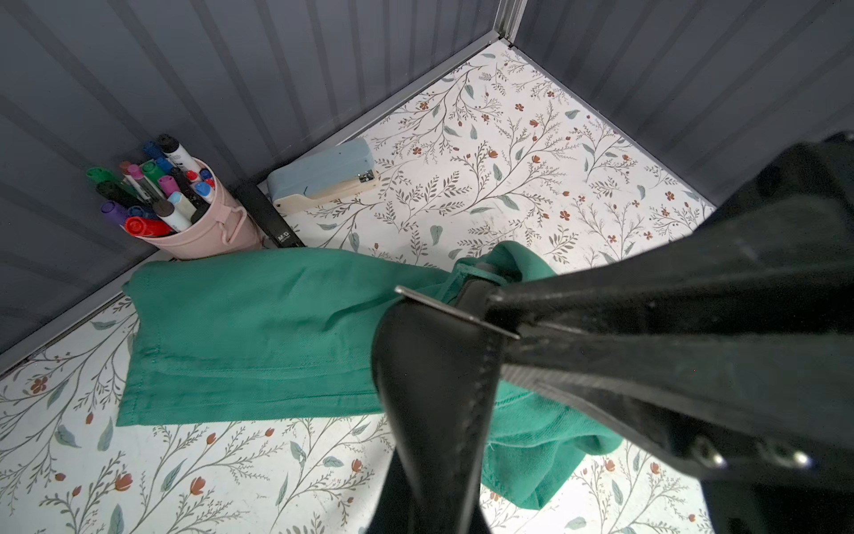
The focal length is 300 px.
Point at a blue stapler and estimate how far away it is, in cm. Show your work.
Position in the image: (330, 175)
Endpoints: (270, 195), (373, 160)
Apparent size = √((373 − 270)² + (195 − 160)²) = 109 px
Actual size ≈ 14.3 cm
Distance from the camera = focal length × actual size / apparent size = 300 × 14.3 / 109 = 39.4 cm
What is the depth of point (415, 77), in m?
0.563
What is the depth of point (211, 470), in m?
0.320
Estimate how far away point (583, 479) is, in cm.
35.2
